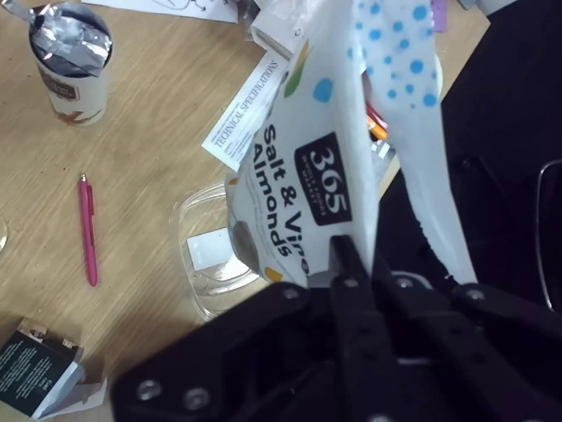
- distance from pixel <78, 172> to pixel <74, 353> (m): 0.22
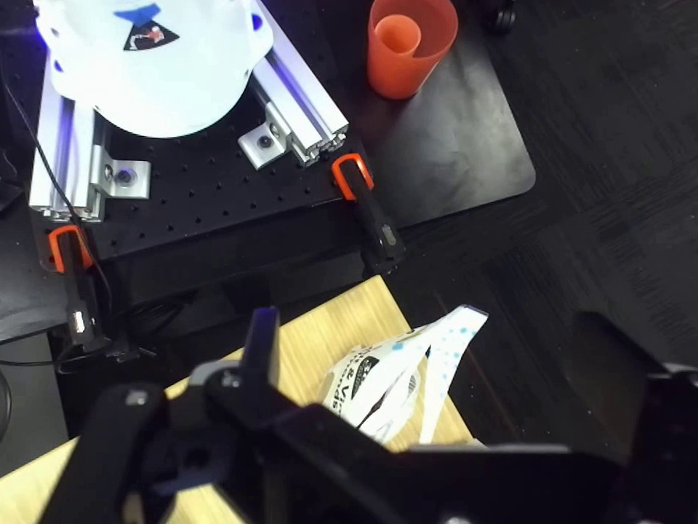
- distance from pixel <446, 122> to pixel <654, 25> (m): 1.37
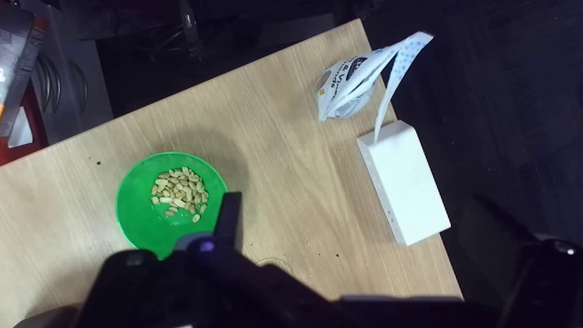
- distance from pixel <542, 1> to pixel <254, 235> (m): 1.44
